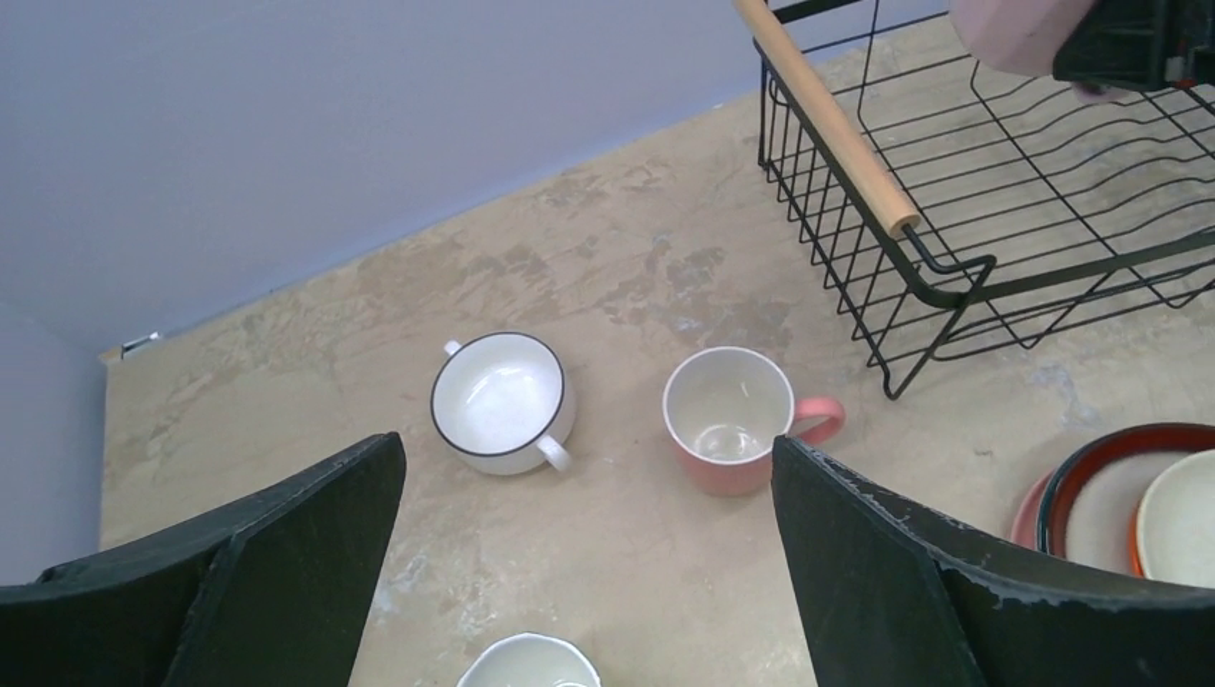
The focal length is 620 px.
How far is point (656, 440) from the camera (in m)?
0.494
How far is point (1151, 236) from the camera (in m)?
0.511
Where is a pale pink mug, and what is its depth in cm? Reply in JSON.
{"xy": [731, 408], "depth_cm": 46.5}
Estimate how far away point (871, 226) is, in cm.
38.4
